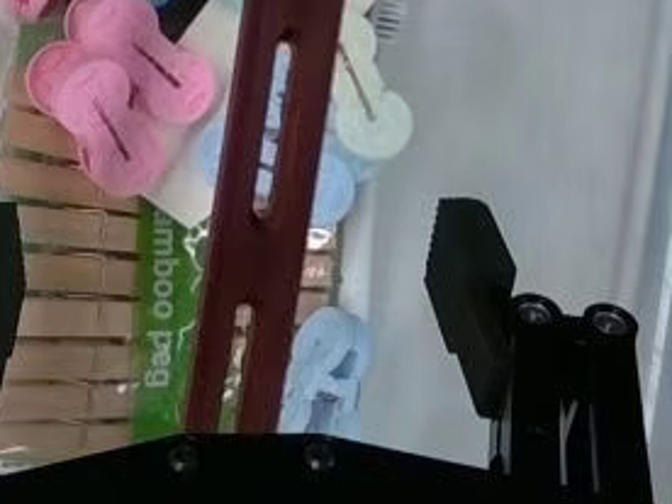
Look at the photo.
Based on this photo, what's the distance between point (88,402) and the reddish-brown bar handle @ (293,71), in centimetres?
Just about 17.5 cm.
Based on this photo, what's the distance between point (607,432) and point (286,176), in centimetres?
Just about 6.9 cm.
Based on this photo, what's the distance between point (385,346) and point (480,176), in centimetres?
Just about 7.2 cm.
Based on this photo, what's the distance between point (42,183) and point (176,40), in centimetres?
Just about 6.3 cm.
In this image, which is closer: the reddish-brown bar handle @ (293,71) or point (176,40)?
The reddish-brown bar handle @ (293,71) is nearer the lens.
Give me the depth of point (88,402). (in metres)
It's about 0.313 m away.
